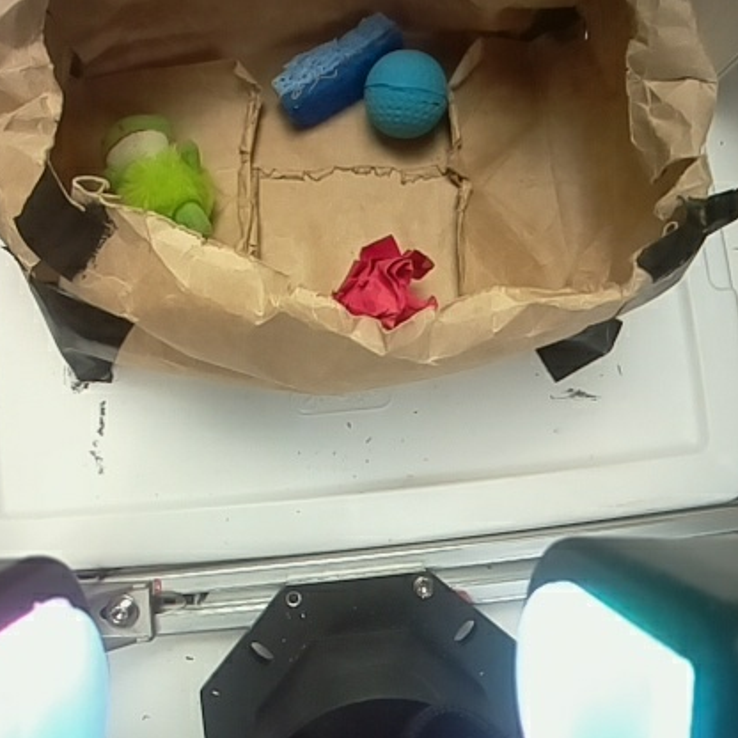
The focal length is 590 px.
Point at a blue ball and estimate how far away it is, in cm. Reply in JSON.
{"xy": [408, 93], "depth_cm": 26.5}
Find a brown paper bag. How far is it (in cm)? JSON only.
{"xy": [194, 318], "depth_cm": 18.0}
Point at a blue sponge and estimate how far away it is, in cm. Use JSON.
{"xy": [341, 64], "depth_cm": 27.9}
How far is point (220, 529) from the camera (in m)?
0.286
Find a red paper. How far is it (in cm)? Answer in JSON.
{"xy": [387, 282], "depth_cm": 25.7}
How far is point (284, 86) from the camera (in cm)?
28.1
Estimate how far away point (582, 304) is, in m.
0.168
